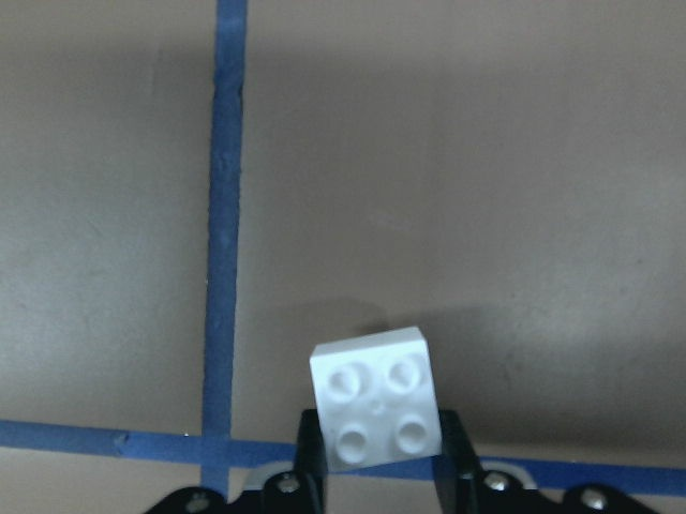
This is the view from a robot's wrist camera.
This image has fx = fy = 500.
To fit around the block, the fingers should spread 3.5 cm.
